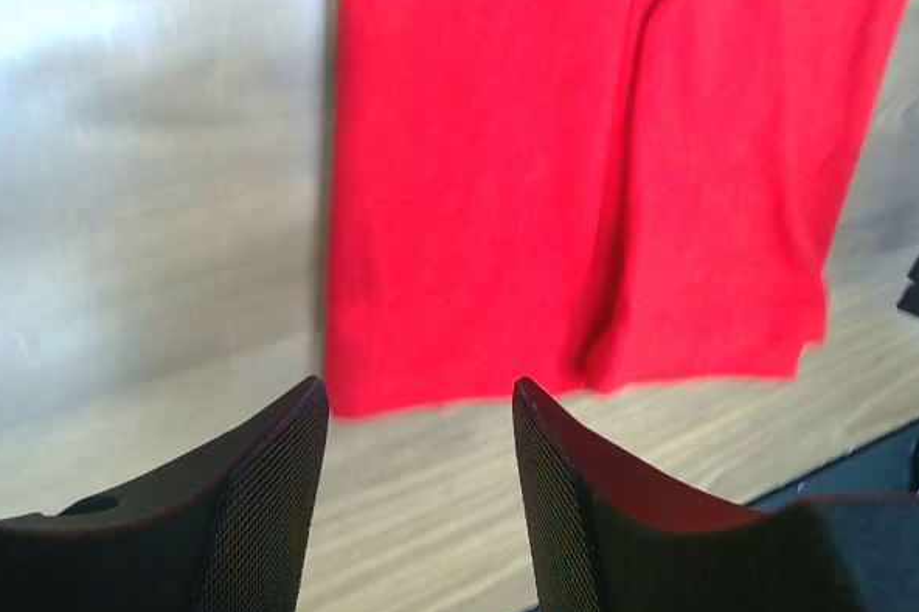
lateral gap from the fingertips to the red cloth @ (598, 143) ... Right: 6 cm.
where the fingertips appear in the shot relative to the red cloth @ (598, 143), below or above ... Below.
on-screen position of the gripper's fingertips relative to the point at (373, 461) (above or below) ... Above.
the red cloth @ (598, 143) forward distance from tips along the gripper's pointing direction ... 10 cm.
